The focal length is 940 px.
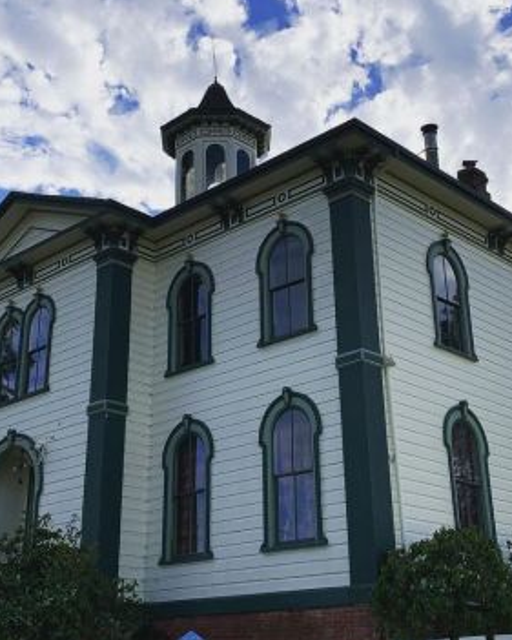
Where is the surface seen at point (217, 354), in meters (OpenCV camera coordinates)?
(-0.69, 0.62, 17.02)

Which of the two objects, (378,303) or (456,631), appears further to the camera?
(378,303)

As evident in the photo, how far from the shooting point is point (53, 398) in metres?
18.6

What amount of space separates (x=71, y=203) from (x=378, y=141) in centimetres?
692

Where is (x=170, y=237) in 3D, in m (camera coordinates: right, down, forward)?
(-1.72, -1.65, 18.88)

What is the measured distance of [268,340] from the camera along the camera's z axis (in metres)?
16.2

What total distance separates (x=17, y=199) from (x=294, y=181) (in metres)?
7.23

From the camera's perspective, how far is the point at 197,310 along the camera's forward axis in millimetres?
17974

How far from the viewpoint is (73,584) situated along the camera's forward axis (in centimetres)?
1397

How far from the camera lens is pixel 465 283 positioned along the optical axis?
17600mm

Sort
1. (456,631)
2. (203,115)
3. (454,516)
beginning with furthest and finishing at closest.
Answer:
1. (203,115)
2. (454,516)
3. (456,631)

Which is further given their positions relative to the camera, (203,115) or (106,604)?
(203,115)

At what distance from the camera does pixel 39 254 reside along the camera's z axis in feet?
65.0

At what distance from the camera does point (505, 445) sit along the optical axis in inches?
673

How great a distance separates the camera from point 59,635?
13429 mm

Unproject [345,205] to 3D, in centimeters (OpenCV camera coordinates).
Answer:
(148, -191, 1563)

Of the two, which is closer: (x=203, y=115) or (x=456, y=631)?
(x=456, y=631)

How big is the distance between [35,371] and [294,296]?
6490 millimetres

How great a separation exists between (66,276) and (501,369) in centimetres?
886

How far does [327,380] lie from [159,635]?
525cm

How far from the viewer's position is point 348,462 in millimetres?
14156

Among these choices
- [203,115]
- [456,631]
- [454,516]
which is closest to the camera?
[456,631]

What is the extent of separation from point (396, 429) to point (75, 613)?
215 inches
